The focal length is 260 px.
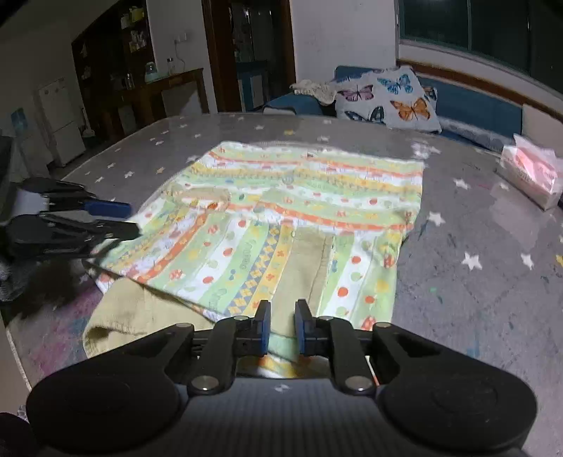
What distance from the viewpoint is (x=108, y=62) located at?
105.34 inches

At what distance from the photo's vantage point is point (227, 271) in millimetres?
199

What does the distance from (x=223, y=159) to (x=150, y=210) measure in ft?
0.525

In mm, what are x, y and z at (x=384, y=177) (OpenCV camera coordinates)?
(133, -85, 311)

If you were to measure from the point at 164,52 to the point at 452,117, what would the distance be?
9.042 ft

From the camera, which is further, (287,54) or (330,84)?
(287,54)

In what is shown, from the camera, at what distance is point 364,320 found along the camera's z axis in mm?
164

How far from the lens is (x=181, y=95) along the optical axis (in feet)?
7.614

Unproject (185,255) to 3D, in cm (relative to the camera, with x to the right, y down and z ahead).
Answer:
(-8.2, 1.0, 21.4)

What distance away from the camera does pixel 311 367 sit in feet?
0.478

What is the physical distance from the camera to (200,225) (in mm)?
244

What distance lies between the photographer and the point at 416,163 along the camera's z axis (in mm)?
319

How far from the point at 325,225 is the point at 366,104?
4.358 feet

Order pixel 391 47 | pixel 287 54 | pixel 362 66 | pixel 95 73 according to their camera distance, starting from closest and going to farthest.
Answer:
1. pixel 391 47
2. pixel 362 66
3. pixel 287 54
4. pixel 95 73

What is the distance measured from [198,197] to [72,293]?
19.4 cm

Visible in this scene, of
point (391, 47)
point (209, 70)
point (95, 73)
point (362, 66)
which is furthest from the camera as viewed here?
point (95, 73)

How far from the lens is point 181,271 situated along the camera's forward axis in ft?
0.649

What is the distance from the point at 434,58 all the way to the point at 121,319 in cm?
249.8

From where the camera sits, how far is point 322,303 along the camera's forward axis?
0.590 feet

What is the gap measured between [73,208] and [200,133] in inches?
15.21

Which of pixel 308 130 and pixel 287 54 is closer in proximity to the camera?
pixel 308 130

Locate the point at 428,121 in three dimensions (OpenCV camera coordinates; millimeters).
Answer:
(822, -685, 1181)

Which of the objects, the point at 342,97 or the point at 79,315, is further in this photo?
the point at 342,97
